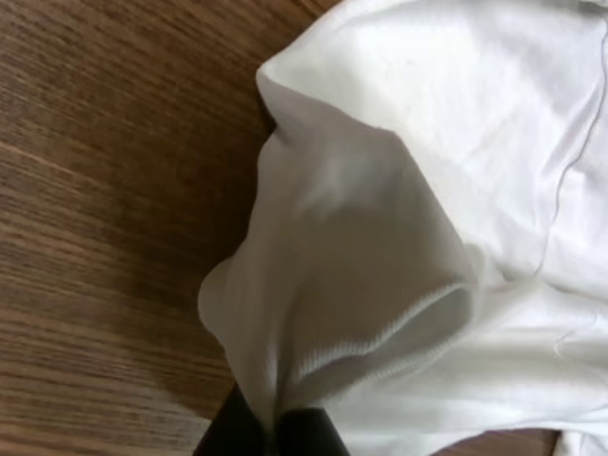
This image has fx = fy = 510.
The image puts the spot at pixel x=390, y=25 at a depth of 0.122 m.
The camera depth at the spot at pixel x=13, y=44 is 0.092 m.
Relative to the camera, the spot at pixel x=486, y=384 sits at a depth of 0.178 m.
